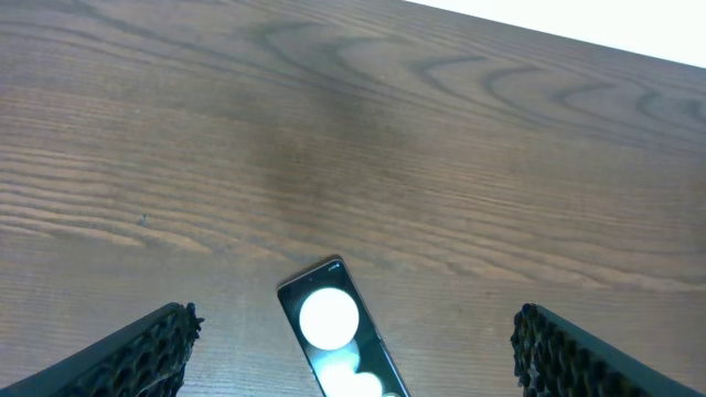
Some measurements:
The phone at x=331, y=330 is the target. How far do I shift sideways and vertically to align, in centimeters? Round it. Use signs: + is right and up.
[-2, -19]

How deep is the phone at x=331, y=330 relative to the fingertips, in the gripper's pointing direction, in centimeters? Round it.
18

